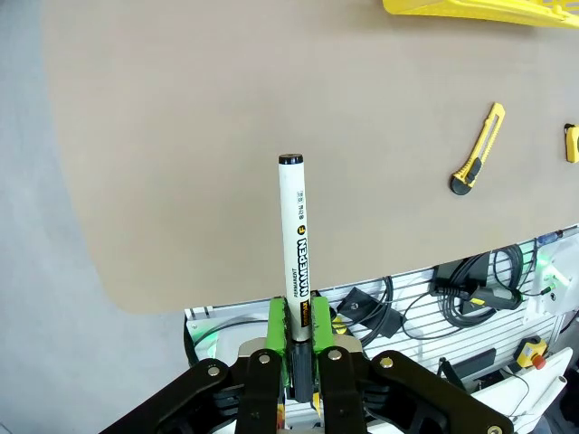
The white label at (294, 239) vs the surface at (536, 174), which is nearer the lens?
Should be the white label at (294, 239).
